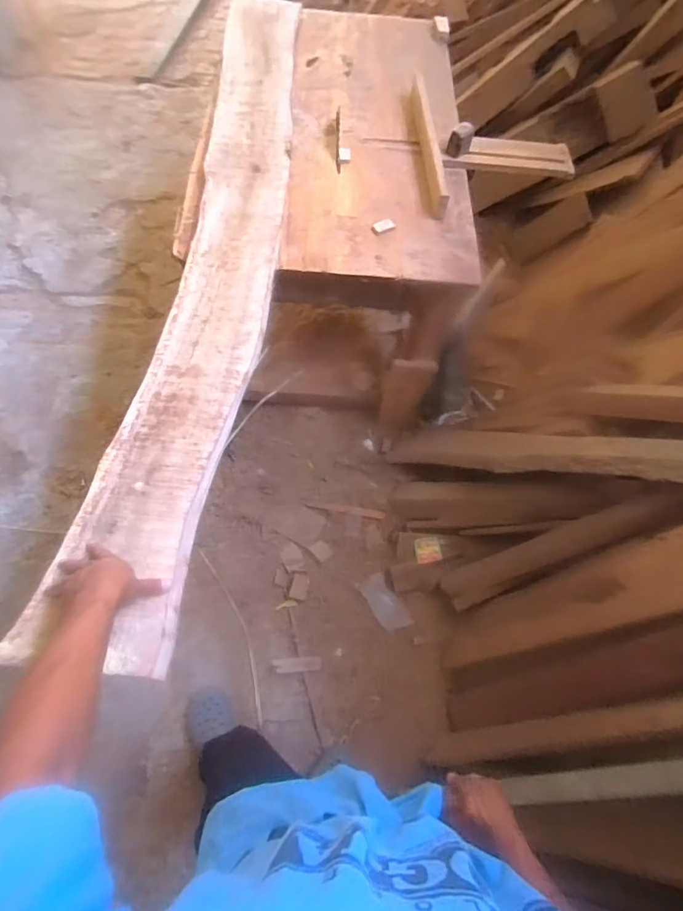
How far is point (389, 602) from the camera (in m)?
1.473
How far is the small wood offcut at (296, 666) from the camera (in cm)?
138.7
